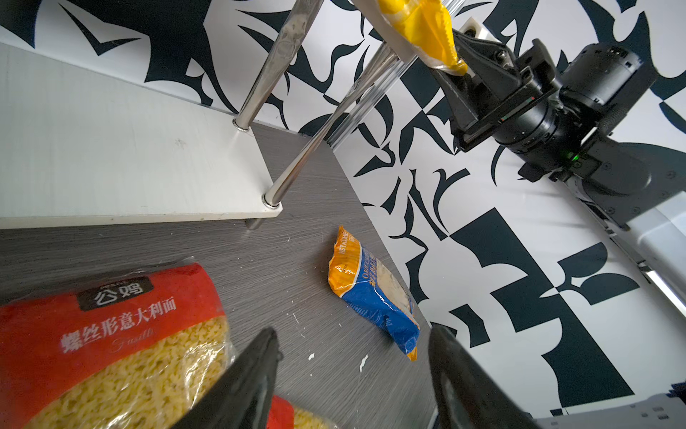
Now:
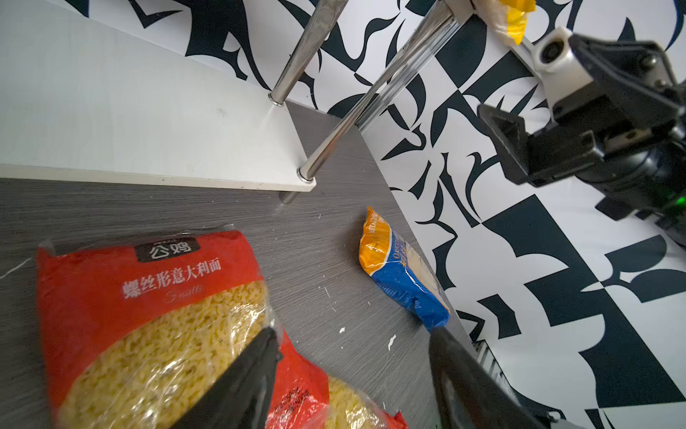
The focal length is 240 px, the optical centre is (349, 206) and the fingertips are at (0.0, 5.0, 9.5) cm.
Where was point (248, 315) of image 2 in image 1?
[205, 355]
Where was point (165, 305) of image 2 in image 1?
[111, 355]
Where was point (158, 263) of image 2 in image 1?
[104, 309]
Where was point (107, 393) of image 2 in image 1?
out of view
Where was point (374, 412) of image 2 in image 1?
out of view
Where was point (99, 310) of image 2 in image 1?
[33, 369]
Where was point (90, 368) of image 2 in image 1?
out of view
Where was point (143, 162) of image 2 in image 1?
[88, 202]
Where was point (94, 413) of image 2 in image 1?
out of view
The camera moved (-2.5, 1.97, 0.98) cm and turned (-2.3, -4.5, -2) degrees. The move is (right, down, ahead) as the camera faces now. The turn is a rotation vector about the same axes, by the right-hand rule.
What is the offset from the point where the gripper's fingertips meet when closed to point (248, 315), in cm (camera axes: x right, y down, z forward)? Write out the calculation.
Match in image 1: (205, 355)
Lens distortion: small
Without the rotation = (205, 355) rotated by (2.3, 4.5, 2) degrees = (228, 332)
Disparity in x = 228 − 248 = -20 px
Pixels from centre = 228 − 349 = -121 px
Depth = (focal length × move right − pixels from centre × move ahead) ÷ disparity = (240 × (-2.5) − (-121) × 0.98) ÷ (-20) = (-600 − (-118.58)) ÷ (-20) = -481.42 ÷ (-20) = 24.1 cm
Right of the camera ≈ -10.2 cm
Down from the camera ≈ 10.3 cm
Offset = (right, down, depth) − fingertips = (-10.2, 10.3, 24.1) − (0.0, 5.0, 9.5) = (-10.2, 5.3, 14.6) cm
Would the fingertips close on that exact spot? no
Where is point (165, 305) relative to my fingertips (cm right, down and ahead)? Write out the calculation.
Match in image 1: (111, 355)
Lens distortion: small, but non-square pixels can throw off triangulation
Estimated depth ≈ 20.5 cm
Right of the camera ≈ -15.7 cm
Down from the camera ≈ 8.0 cm
Offset = (right, down, depth) − fingertips = (-15.7, 8.0, 20.5) − (0.0, 5.0, 9.5) = (-15.7, 3.0, 11.0) cm
Would the fingertips close on that exact spot? no
